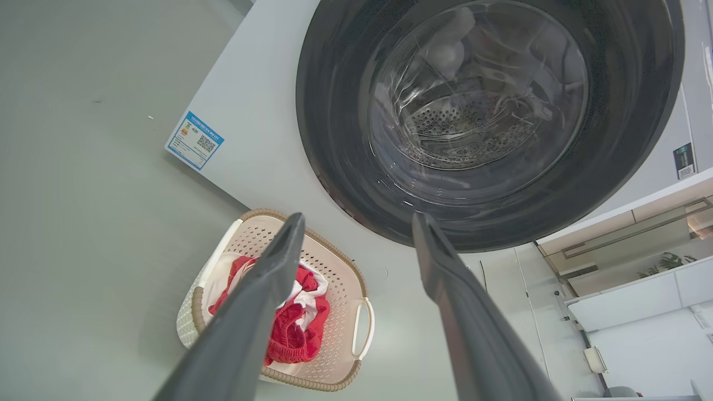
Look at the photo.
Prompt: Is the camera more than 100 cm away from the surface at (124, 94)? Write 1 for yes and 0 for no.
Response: 0

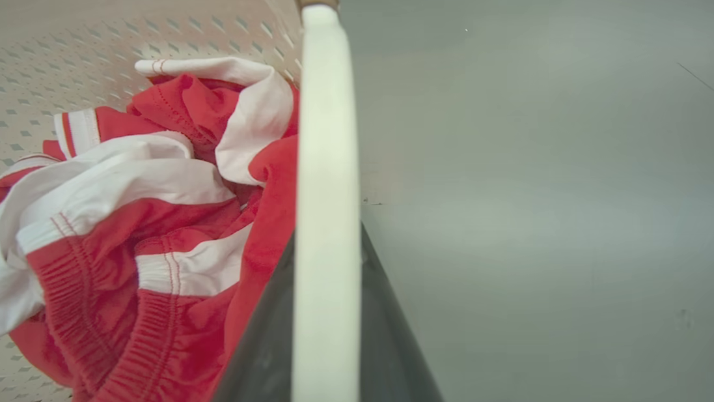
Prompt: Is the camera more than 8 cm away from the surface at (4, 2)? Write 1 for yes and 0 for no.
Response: 1

